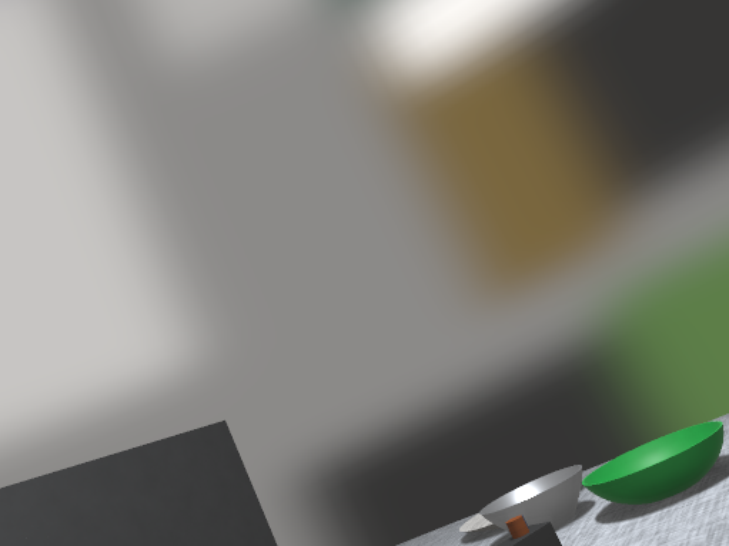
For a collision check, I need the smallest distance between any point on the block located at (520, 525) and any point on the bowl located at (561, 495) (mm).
65
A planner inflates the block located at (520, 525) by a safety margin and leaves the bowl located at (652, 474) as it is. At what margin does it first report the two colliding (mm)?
69
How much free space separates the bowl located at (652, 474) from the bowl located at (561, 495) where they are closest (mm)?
25
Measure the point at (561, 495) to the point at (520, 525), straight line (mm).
142
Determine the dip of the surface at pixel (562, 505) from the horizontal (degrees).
52
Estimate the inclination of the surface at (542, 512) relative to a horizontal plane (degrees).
53
